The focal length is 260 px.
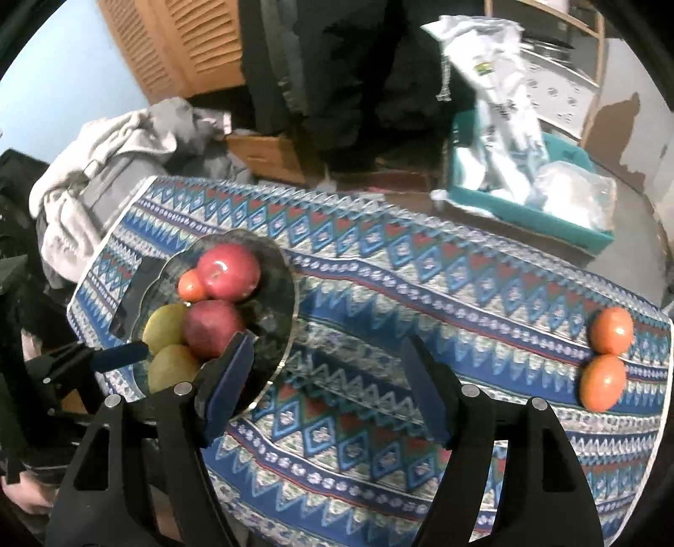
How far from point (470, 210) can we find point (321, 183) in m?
0.636

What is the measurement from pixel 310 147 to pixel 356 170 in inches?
6.79

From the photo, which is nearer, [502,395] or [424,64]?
[502,395]

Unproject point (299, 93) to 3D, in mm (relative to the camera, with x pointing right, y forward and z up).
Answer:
(-54, 440, 367)

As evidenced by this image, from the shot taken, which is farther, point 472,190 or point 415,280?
point 472,190

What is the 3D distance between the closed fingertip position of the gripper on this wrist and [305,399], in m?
0.121

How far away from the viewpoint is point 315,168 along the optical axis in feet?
2.769

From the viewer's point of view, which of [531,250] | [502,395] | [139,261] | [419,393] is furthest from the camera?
[139,261]

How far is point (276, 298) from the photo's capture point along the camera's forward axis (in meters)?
0.293

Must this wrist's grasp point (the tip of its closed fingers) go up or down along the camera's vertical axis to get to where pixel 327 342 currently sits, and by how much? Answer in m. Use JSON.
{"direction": "down", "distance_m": 0.030}

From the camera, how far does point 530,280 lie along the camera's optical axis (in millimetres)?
232

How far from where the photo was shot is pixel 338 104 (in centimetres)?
41.3

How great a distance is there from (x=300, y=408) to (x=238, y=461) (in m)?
0.099

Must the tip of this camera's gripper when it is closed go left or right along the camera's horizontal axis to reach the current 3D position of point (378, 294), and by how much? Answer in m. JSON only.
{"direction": "right", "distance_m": 0.051}

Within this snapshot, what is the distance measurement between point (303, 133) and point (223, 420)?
0.803 metres

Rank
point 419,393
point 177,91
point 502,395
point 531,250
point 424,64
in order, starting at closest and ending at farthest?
point 419,393 < point 502,395 < point 531,250 < point 424,64 < point 177,91

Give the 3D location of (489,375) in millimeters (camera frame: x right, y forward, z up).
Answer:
(168, 213, -107)

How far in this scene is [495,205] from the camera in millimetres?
334

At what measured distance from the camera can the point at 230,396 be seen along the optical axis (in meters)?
0.080

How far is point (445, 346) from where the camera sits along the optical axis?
23.5cm

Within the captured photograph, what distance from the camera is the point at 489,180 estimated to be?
0.390 m

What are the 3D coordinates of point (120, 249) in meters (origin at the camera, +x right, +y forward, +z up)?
(-0.433, 0.421, 0.048)

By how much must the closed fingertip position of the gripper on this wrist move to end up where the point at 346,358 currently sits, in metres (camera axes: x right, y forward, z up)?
(0.018, 0.103, -0.043)

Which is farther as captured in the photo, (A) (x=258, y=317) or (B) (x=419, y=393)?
(A) (x=258, y=317)

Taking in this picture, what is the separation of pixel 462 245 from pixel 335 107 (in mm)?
346

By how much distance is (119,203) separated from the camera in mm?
461

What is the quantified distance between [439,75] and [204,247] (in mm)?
476
